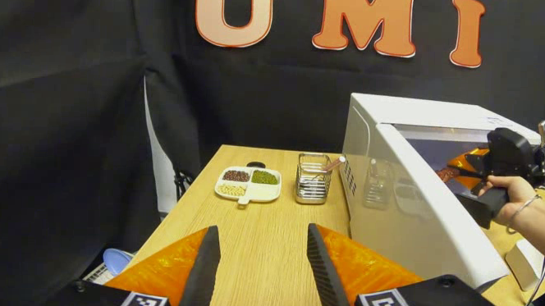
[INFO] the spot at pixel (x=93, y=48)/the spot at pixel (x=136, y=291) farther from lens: the spot at pixel (x=93, y=48)
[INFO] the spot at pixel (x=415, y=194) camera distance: 22.9 centimeters
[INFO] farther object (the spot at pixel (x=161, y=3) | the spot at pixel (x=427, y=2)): the spot at pixel (x=161, y=3)
